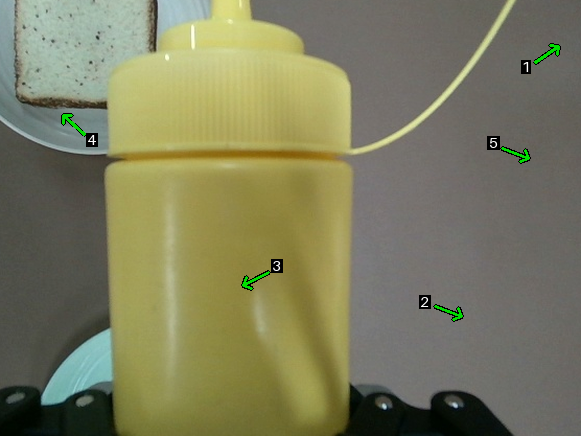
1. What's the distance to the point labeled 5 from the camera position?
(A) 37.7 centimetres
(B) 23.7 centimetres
A
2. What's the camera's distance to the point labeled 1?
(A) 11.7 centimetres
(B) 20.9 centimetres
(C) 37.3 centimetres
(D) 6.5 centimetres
C
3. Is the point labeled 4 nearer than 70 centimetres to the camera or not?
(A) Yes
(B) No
A
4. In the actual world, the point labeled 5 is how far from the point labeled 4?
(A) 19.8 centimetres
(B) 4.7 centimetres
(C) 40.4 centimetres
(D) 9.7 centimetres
C
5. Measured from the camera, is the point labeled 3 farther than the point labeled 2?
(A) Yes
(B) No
B
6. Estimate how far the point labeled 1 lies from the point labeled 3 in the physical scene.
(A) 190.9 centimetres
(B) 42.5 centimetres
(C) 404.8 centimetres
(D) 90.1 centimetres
B
